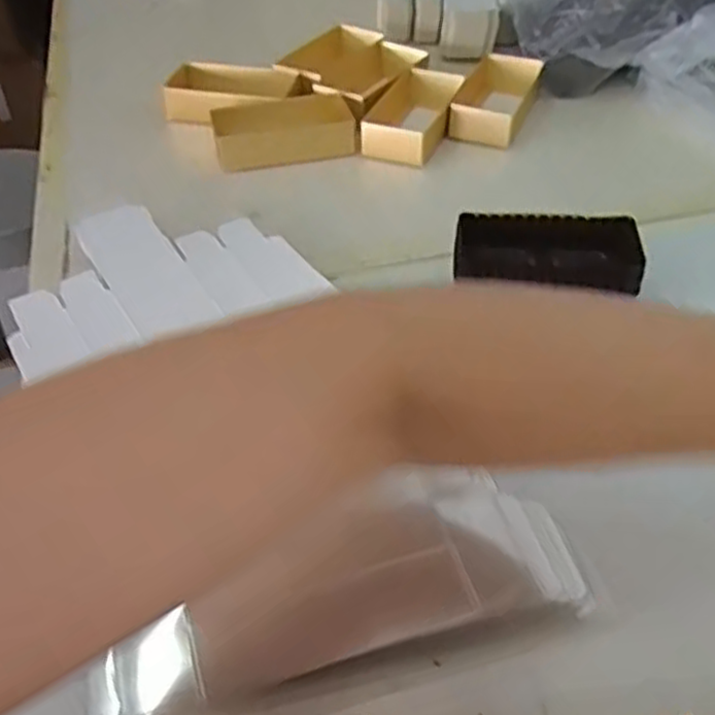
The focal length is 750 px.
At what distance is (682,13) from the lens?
63.9 cm

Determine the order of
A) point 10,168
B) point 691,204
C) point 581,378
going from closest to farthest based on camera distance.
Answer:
point 581,378 < point 691,204 < point 10,168

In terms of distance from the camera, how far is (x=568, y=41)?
661mm

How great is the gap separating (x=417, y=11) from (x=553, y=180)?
0.29 m

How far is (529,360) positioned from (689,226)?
1.271 ft

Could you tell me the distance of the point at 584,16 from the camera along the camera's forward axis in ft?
2.13

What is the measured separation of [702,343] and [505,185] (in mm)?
365

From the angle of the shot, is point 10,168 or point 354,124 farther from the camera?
point 10,168

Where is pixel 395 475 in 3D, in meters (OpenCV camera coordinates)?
(0.017, 0.053, 0.339)

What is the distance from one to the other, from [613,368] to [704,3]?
525 mm

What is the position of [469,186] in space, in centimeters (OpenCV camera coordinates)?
(8.9, -13.5, 59.3)

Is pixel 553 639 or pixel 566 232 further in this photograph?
pixel 566 232

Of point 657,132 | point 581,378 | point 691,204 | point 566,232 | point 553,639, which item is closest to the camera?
point 581,378

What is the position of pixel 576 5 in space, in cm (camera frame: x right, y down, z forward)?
(19.0, -30.6, 65.0)

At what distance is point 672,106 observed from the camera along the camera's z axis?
0.66 metres

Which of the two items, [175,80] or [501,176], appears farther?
[175,80]

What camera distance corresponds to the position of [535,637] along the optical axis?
0.33 m

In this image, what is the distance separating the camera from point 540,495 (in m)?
0.36

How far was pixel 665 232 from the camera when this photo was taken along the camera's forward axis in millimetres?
556

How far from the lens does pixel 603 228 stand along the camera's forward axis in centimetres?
47.9

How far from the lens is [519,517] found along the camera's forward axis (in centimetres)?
35.4

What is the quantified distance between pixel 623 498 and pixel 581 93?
460 millimetres

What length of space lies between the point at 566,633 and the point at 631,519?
68mm
